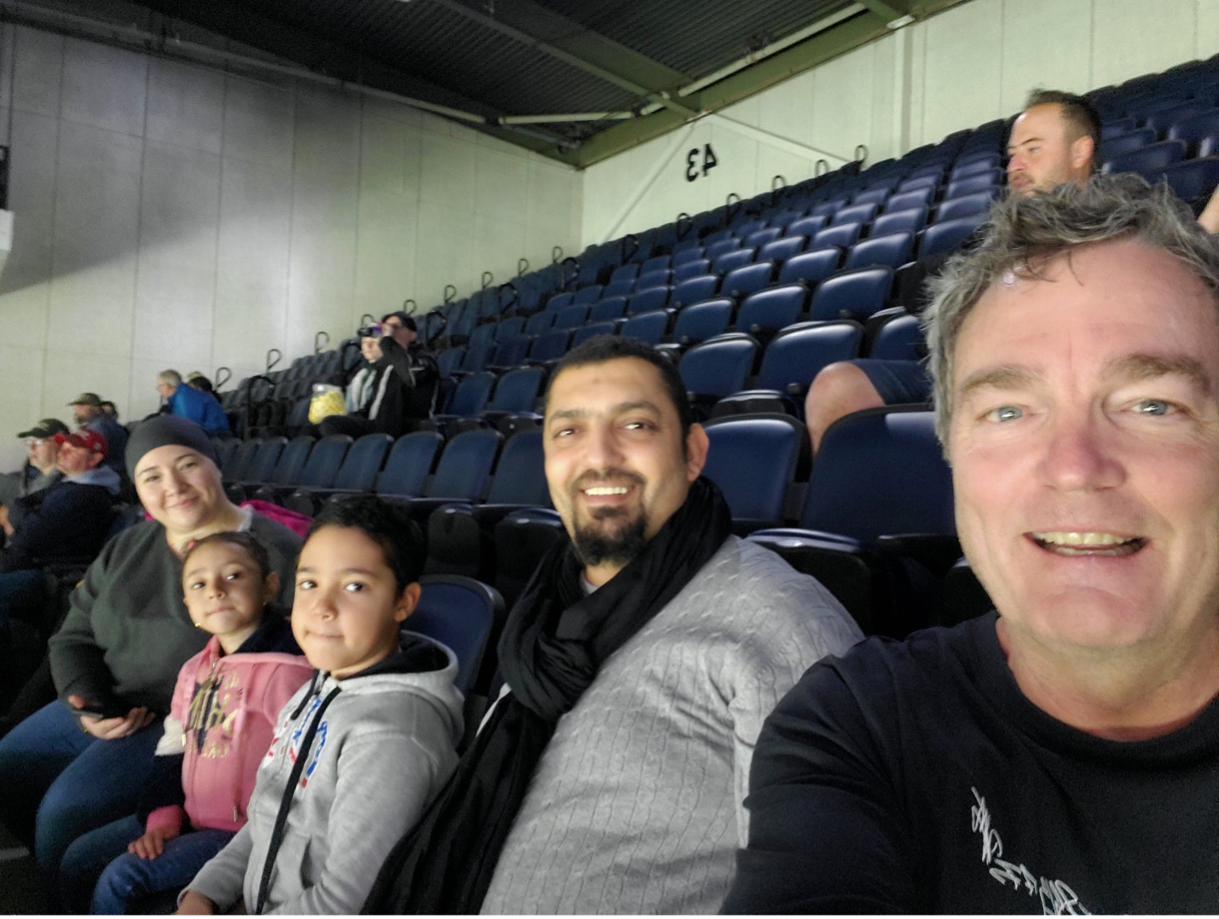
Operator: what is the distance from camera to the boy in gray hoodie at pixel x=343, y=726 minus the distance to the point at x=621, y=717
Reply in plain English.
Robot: 21.5 cm more distance.
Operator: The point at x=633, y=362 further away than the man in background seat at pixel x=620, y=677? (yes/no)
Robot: yes
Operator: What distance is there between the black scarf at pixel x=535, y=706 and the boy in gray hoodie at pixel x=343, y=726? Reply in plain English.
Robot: Around 27.4 cm.
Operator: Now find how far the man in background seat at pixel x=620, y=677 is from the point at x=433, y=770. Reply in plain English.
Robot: They're about 31.0 cm apart.
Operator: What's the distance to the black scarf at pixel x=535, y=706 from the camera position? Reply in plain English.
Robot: It's 111.5 cm away.
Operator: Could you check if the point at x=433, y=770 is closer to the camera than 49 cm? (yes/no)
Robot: no
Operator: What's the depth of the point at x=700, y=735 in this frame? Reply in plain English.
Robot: It's about 97.8 cm away.
